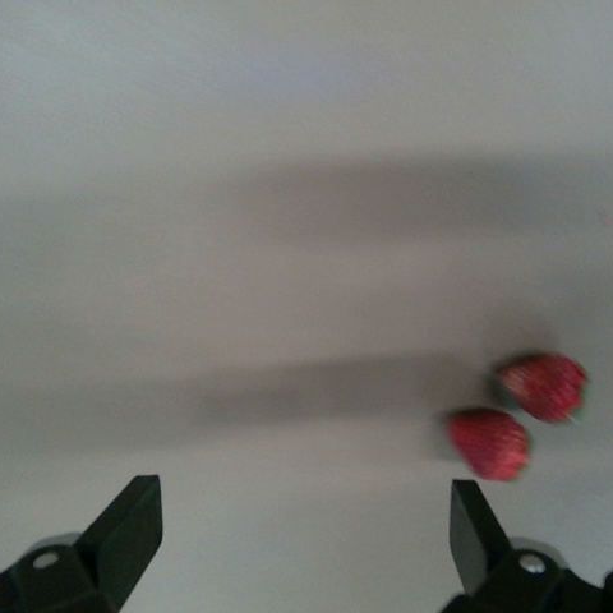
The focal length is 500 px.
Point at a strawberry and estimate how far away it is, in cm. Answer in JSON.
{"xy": [488, 437], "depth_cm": 22.5}
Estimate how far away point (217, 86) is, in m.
0.184
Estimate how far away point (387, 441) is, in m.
0.246
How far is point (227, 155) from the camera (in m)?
0.193
